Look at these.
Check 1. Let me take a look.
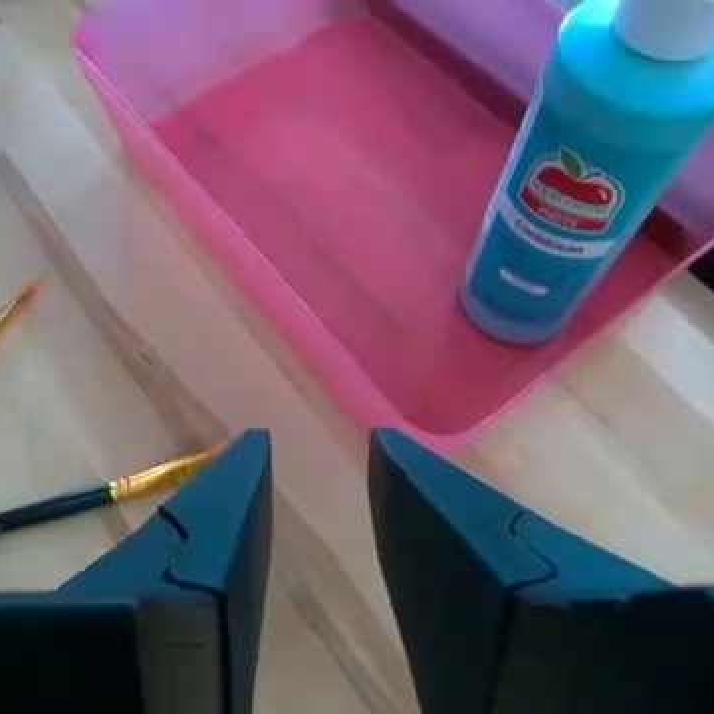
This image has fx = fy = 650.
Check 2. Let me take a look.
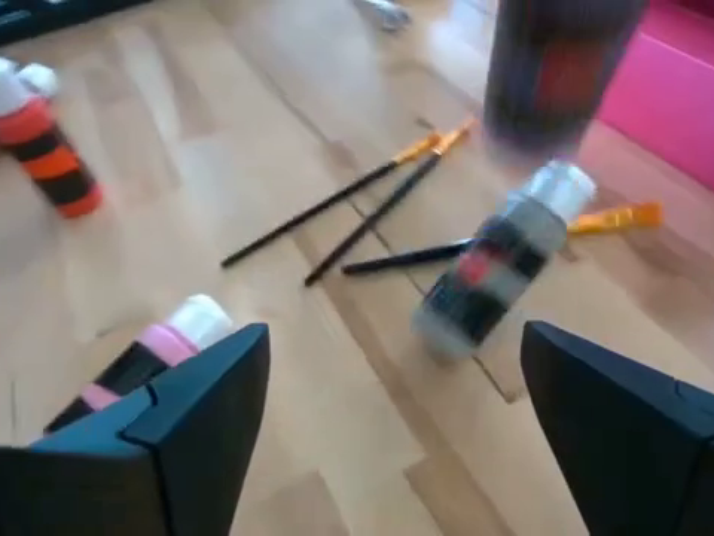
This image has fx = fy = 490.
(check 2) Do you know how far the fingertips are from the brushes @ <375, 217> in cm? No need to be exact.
Around 19 cm

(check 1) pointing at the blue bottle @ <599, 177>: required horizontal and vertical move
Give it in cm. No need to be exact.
Right by 9 cm; up by 4 cm

